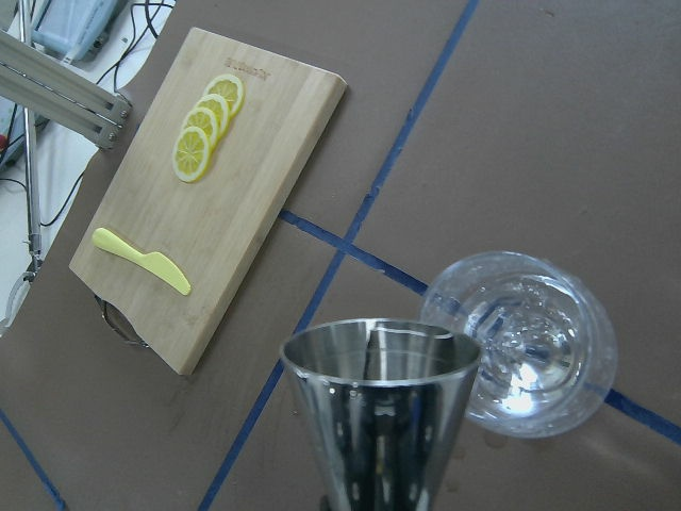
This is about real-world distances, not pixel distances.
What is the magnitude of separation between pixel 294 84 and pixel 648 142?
1.041ft

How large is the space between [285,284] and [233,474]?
178 millimetres

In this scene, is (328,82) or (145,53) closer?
(328,82)

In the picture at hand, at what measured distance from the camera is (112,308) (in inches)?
22.49

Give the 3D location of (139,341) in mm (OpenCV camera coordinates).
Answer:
(-219, 90, 540)

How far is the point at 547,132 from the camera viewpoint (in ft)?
1.265

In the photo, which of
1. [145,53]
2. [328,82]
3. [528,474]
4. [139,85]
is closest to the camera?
[528,474]

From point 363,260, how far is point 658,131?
241 mm

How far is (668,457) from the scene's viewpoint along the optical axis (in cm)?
30.4

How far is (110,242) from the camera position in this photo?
0.567 metres

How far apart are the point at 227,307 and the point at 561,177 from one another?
1.055 ft

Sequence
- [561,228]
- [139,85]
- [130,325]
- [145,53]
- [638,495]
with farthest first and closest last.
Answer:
[145,53], [139,85], [130,325], [561,228], [638,495]

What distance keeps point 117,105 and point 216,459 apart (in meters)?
0.439

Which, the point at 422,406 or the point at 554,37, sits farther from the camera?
the point at 554,37

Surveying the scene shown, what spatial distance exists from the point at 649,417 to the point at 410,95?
1.034 ft

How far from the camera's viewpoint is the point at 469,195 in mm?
404

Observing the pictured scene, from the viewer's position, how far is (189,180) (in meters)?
0.533

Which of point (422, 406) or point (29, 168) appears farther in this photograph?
point (29, 168)

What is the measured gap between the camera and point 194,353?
0.486 metres

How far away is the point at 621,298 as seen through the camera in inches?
13.25

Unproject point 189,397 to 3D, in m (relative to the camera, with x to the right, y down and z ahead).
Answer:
(-0.150, 0.138, 0.492)

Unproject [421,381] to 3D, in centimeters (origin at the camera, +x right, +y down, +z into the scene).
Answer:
(2.5, 3.8, 15.4)

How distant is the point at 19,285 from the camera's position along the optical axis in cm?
83.9
